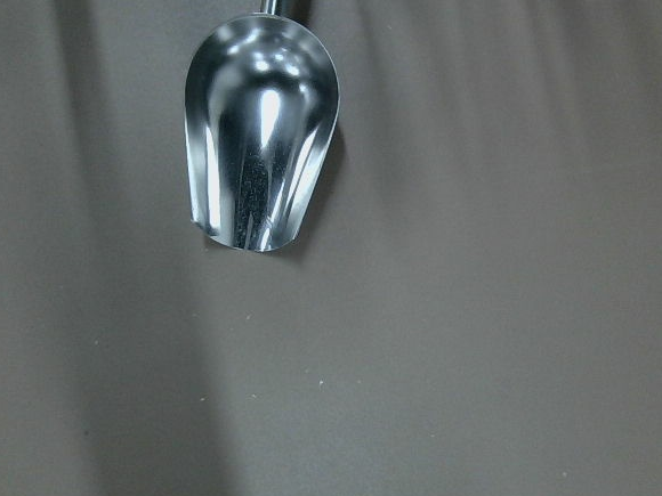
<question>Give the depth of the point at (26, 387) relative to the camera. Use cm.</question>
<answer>Close to 35.6 cm.</answer>
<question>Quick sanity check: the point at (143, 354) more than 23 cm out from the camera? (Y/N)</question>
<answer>Y</answer>
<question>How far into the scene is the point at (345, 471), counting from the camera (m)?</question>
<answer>About 0.367 m.</answer>
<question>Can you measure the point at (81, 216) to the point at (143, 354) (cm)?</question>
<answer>I get 10.4 cm.</answer>
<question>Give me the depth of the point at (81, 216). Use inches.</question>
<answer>It's roughly 14.3 in from the lens.</answer>
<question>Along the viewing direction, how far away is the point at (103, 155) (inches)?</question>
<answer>Roughly 14.4 in.</answer>
